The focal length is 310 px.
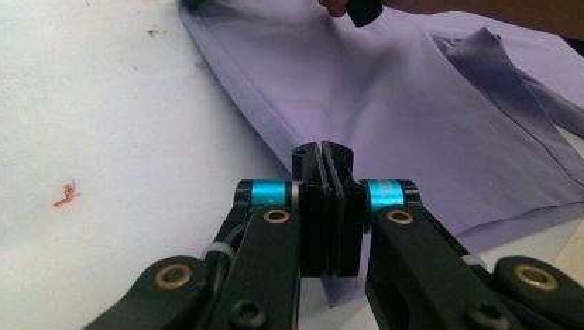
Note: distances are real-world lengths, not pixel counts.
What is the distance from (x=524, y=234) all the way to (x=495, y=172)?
0.04 metres

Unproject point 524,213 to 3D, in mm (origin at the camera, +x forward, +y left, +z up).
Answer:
(174, -133, -28)

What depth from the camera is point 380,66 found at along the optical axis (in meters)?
0.24

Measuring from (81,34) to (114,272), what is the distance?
0.17 m

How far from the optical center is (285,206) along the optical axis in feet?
0.26

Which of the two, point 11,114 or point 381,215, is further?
point 11,114

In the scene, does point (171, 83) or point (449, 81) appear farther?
point (449, 81)

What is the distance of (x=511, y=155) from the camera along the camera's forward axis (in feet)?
0.66

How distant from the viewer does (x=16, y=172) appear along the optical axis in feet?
0.43

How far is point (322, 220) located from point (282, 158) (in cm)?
7.7

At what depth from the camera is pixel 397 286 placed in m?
0.06

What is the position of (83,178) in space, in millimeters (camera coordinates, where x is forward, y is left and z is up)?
(136, 93, -6)

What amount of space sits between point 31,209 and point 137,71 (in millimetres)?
100

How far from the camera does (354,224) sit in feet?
0.27

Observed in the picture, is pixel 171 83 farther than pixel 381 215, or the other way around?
pixel 171 83

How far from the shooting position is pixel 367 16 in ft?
0.72

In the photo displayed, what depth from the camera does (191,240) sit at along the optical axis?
0.418 ft

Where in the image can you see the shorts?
[416, 103]
